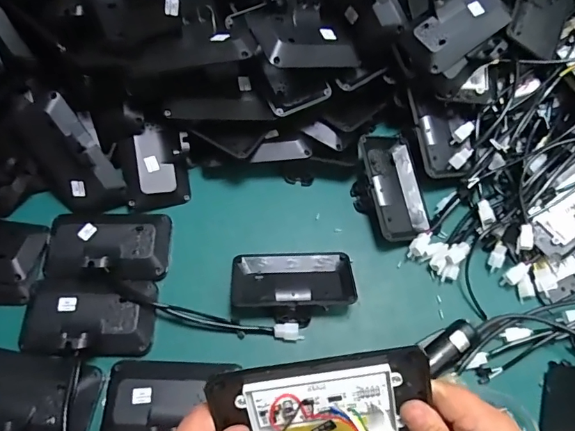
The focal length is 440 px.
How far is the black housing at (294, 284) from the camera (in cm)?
57.5
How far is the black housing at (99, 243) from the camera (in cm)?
58.1
